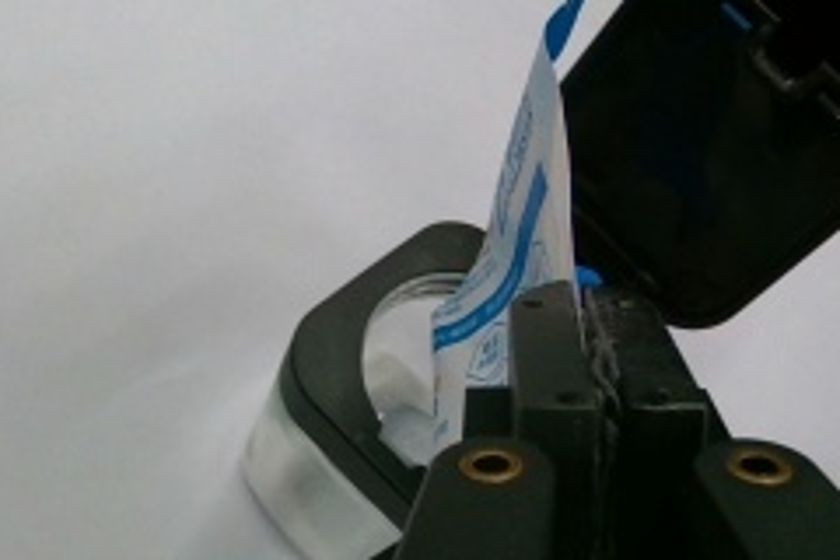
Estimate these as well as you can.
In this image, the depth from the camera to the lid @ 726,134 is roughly 18 cm.
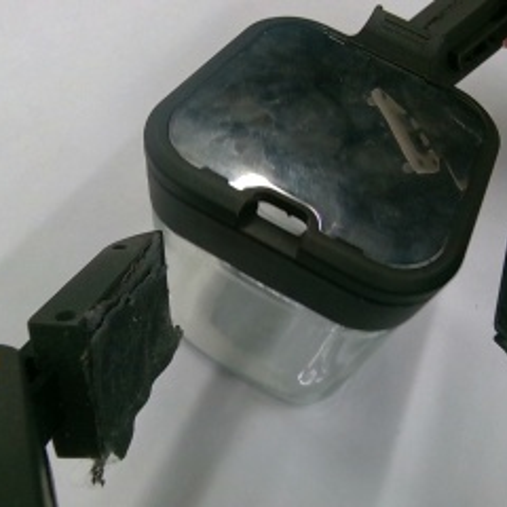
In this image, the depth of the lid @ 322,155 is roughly 11 cm.
